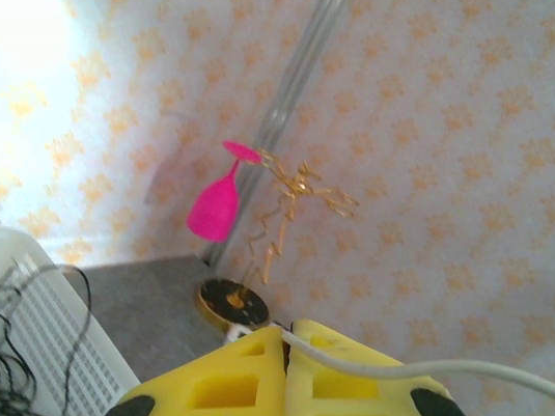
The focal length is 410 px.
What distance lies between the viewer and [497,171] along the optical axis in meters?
0.675

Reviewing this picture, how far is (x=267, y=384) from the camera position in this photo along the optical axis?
67 millimetres

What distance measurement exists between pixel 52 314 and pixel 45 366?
2.33 inches

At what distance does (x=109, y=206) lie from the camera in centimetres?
72.0

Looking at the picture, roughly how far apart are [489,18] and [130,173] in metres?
0.676

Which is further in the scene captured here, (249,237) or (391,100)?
(249,237)

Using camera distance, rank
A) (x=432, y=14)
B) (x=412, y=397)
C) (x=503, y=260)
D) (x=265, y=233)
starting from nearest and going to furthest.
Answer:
(x=412, y=397), (x=503, y=260), (x=432, y=14), (x=265, y=233)

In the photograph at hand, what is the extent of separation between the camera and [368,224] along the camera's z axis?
801 mm

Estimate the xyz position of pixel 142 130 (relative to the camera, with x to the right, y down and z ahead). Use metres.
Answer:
(-0.226, -0.131, 0.686)

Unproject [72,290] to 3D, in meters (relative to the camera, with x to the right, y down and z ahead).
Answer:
(-0.254, 0.103, 0.514)

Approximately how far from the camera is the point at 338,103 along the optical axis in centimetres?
83.3

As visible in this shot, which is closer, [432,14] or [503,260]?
[503,260]

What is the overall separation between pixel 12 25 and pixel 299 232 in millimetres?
609

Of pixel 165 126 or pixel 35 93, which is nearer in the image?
pixel 35 93

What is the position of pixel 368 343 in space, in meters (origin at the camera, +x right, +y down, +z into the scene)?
(0.179, 0.265, 0.799)

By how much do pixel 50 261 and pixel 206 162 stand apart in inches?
14.61

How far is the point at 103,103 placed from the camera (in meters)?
0.608

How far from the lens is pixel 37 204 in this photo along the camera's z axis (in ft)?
2.036

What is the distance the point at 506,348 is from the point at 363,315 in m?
0.252

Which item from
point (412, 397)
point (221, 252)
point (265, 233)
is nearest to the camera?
point (412, 397)

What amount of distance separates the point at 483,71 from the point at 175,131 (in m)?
0.551

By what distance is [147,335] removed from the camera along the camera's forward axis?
66.2 cm

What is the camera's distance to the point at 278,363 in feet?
0.238
